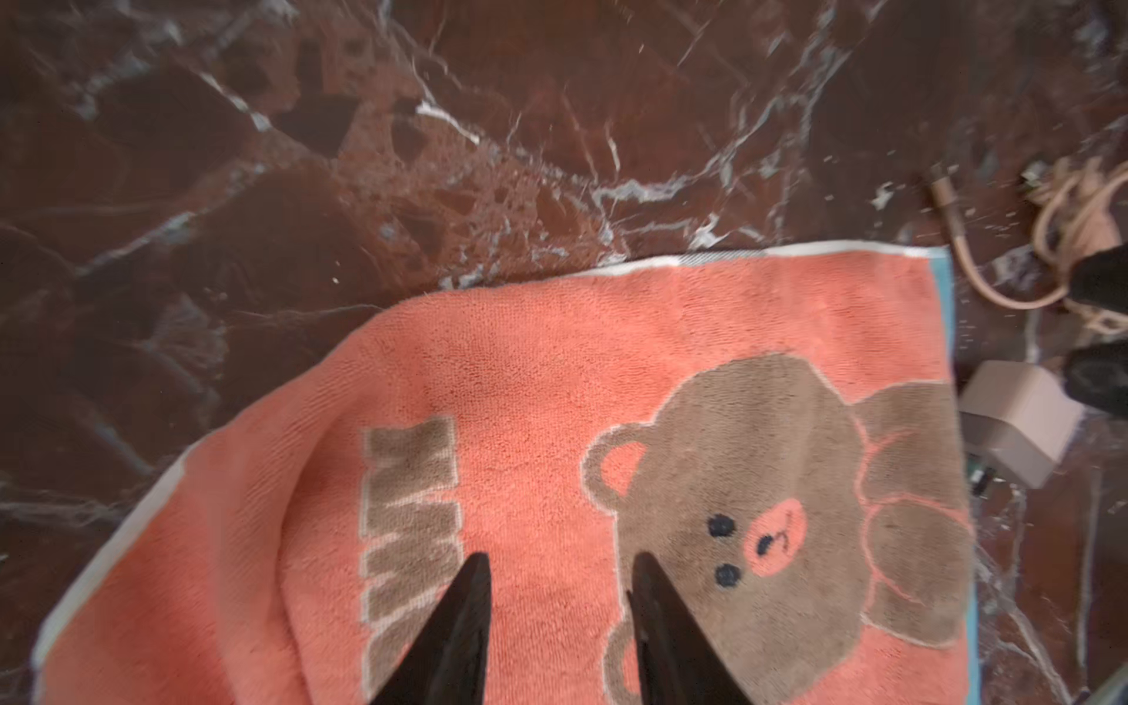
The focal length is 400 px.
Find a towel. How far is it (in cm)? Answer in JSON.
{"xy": [702, 409], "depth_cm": 18.8}
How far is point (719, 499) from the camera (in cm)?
18.9
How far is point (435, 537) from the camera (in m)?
0.162
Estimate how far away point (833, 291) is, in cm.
19.9
